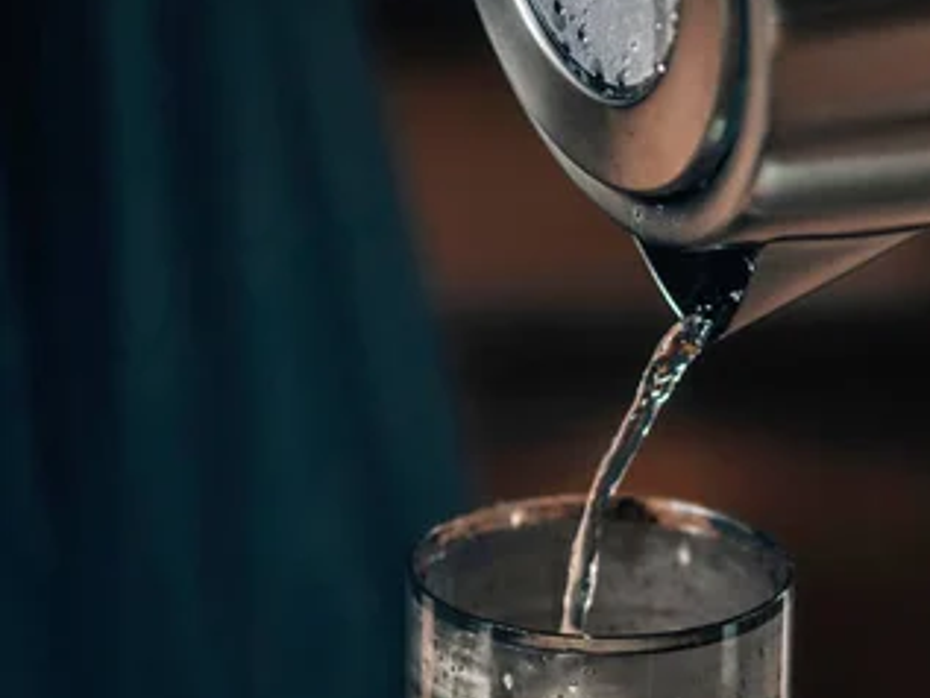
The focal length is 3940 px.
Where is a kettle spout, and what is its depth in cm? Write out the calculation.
Pixel: (758, 274)
Opposite edges: (658, 285), (910, 236)
Apparent span = √((910 − 658)² + (285 − 236)²) = 257 px
Real span ≈ 3.9 cm
Depth = focal length × real span / apparent span = 3940 × 3.9 / 257 = 59.8 cm
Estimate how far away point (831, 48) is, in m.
0.548
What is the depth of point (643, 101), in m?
0.565
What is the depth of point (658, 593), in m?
0.659
